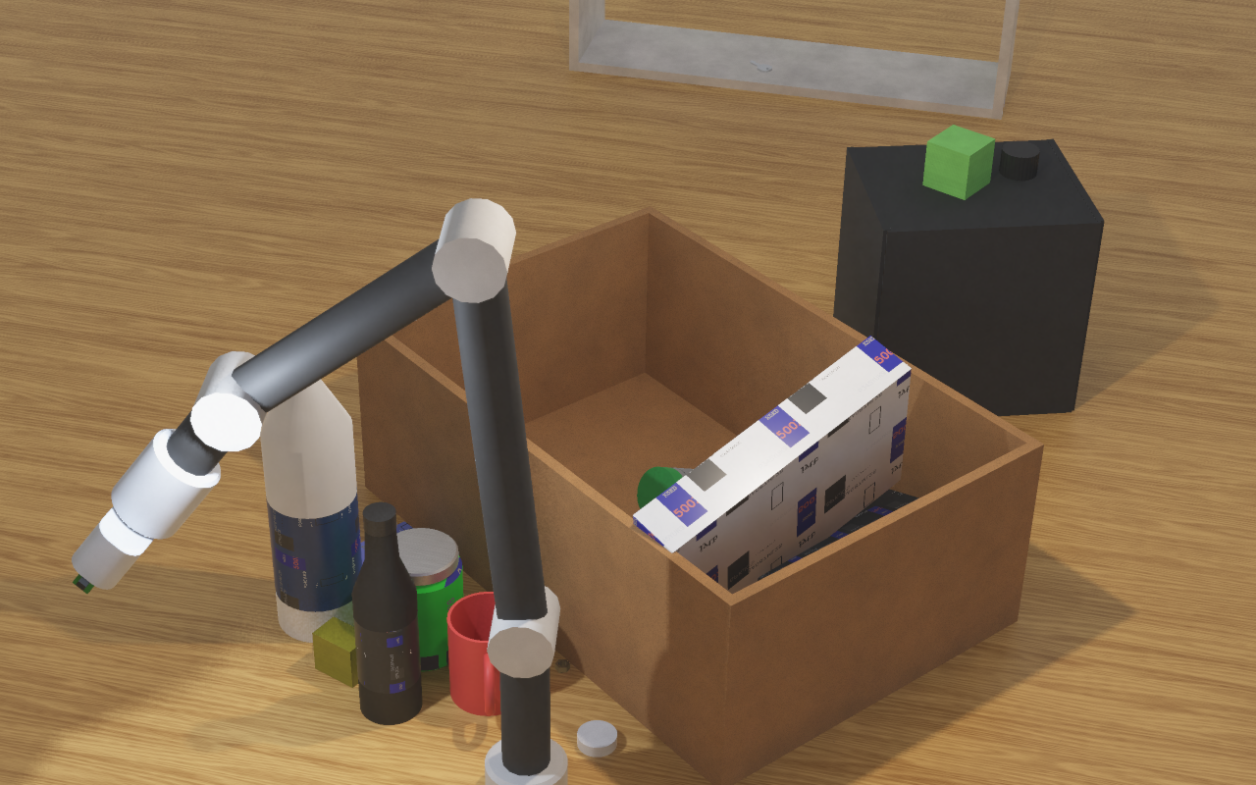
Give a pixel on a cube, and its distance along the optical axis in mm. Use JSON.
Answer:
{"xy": [959, 162], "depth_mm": 2355}

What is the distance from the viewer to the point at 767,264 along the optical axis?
2.751 metres

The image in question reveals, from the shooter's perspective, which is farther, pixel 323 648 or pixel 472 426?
pixel 323 648

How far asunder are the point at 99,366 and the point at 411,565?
69.1cm

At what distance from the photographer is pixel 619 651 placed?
2.003 meters

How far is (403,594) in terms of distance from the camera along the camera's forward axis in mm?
1939

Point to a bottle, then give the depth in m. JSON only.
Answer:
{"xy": [386, 625], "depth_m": 1.943}

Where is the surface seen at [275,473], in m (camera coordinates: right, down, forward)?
(-0.335, 0.077, 2.005)

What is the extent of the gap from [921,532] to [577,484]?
0.324 meters

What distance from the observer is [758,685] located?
1.904 m

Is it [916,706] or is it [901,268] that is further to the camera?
[901,268]

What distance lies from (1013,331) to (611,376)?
1.538 ft

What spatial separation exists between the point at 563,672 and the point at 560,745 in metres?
0.103

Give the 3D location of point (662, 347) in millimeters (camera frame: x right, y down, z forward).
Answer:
(41, -52, 2477)

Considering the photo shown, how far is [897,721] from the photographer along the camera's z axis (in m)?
2.026

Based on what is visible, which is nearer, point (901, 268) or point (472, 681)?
point (472, 681)

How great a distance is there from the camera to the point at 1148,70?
3.270 meters

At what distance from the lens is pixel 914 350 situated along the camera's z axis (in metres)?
2.400

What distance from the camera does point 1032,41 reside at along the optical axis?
3352mm
